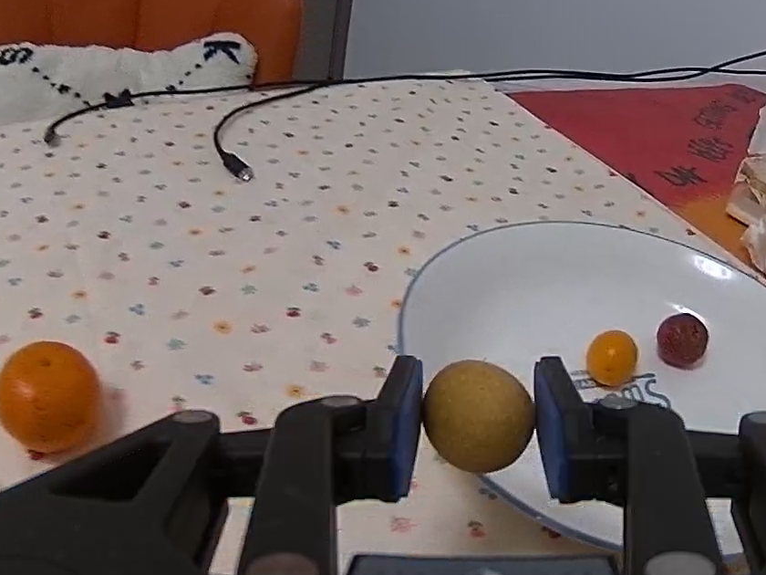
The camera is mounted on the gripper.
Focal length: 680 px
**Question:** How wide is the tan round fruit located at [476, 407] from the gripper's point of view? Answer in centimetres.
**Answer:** That'd be about 2.4 centimetres.

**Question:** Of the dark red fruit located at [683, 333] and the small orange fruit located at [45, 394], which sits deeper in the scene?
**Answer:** It's the dark red fruit.

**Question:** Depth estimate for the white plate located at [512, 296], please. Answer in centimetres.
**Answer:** The white plate located at [512, 296] sits about 32.8 centimetres away.

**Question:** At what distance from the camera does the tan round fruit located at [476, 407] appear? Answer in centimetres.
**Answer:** Looks like 13.5 centimetres.

